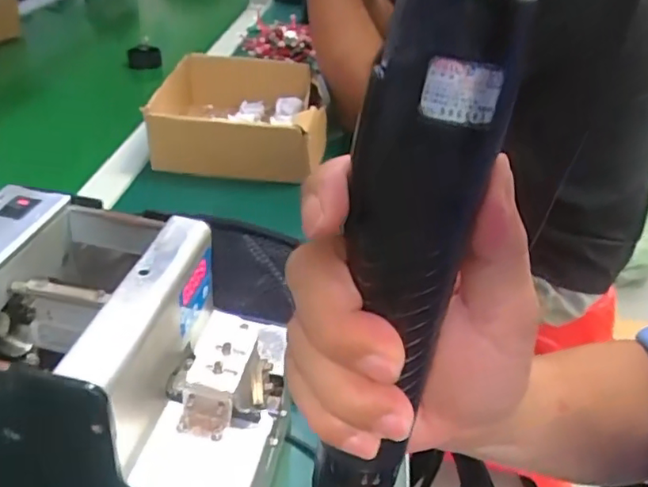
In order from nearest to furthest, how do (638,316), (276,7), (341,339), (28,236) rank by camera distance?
(341,339), (28,236), (276,7), (638,316)

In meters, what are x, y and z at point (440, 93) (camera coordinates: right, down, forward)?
(0.030, -0.039, 0.152)

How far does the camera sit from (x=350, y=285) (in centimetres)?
18.7

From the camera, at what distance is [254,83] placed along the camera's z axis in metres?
0.783

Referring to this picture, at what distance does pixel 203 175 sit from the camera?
0.665 m

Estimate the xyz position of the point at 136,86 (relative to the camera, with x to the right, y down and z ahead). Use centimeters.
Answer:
(-39.0, -32.5, 121.3)

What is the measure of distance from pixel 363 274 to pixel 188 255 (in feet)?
0.469

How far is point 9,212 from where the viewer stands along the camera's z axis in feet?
1.009

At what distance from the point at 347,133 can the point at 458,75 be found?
0.644m

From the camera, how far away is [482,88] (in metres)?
0.152

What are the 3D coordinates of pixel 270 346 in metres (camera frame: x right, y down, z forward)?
(-0.031, 0.060, 0.342)

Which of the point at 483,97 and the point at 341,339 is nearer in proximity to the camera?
the point at 483,97

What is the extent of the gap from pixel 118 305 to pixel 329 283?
0.125 metres

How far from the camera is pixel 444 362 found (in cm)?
21.3

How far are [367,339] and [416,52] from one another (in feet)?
0.281

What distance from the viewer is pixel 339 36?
738 mm

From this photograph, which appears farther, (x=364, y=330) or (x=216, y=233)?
(x=216, y=233)

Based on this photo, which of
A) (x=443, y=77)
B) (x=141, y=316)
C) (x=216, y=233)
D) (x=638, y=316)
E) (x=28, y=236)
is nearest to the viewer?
(x=443, y=77)

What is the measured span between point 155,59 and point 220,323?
0.696 m

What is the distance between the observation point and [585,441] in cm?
30.4

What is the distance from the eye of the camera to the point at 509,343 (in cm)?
20.4

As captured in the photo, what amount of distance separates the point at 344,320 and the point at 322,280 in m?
0.015
